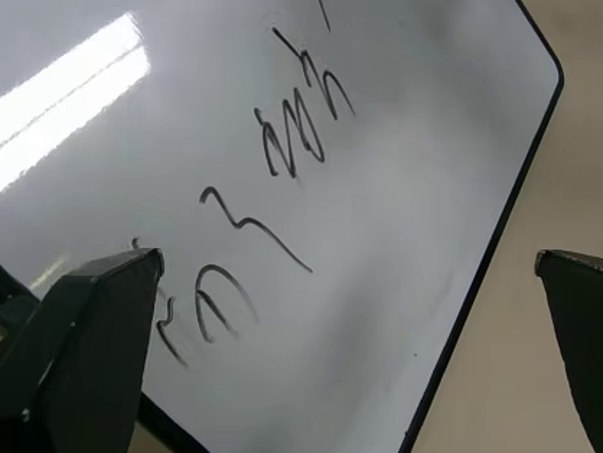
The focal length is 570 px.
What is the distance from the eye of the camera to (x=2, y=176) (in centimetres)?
12.2

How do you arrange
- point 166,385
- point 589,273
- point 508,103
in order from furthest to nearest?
point 508,103, point 166,385, point 589,273

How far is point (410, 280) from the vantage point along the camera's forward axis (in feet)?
0.621

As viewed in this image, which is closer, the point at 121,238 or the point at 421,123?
the point at 121,238

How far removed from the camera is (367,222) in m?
0.184

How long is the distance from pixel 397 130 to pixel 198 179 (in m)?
0.084

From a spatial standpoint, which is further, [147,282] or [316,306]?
[316,306]

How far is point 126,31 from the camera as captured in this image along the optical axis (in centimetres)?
14.9

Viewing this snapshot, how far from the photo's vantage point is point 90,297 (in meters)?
0.074

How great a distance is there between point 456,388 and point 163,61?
140mm

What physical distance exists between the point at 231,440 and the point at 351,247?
0.068 m

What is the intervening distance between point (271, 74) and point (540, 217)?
0.137 m

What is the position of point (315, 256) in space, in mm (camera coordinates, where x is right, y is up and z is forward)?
(4, -9, 168)

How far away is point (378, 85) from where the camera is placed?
0.204 meters

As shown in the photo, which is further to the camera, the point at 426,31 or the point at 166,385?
the point at 426,31

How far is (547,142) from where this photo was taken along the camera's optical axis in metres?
0.273

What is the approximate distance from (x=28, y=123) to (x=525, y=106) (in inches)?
8.44

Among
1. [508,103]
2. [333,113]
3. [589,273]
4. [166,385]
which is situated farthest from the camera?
[508,103]

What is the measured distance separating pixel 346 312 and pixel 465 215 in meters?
0.072

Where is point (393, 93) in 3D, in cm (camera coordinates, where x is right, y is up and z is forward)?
(3.3, 4.9, 20.8)

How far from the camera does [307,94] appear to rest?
0.598ft

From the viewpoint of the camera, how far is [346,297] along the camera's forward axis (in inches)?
6.75

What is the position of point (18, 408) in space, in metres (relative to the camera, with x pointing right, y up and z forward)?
(-0.029, -0.019, 0.059)
